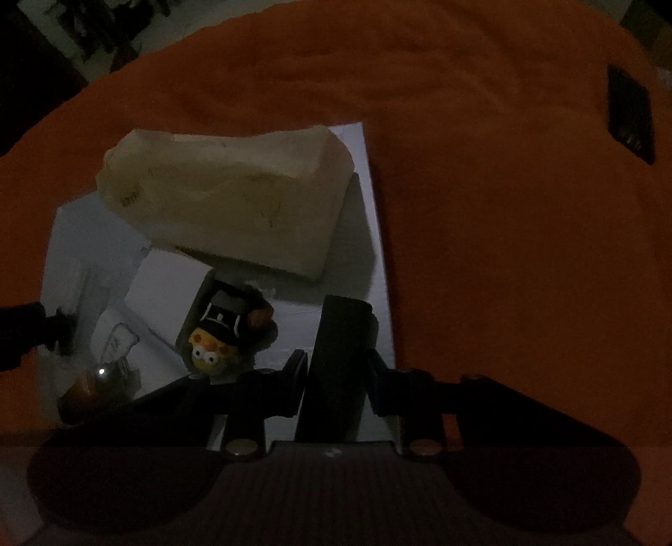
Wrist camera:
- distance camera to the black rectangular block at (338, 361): 0.133 m.
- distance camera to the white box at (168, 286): 0.175 m.
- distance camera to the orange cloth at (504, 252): 0.219 m.
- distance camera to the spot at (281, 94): 0.283 m.
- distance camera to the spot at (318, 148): 0.125 m.
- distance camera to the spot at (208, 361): 0.155 m.
